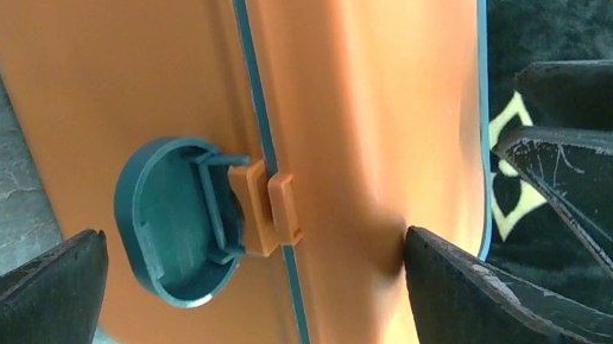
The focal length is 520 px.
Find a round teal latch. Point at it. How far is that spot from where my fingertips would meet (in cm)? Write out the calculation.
Where the fingertips would meet: at (253, 239), depth ≈ 14.9 cm
Round teal latch: at (176, 203), depth ≈ 14.2 cm
Forward = object depth − fingertip depth = 14.2 − 14.9 = -0.7 cm
Right of the fingertips ≈ -2.1 cm
Down from the fingertips ≈ -1.1 cm
Straight-line distance = √(forward² + right² + down²) = √((-0.7)² + (-2.1)² + (-1.1)²) = 2.5 cm
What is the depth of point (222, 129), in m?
0.142
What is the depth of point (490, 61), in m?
0.557
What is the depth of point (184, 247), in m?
0.146
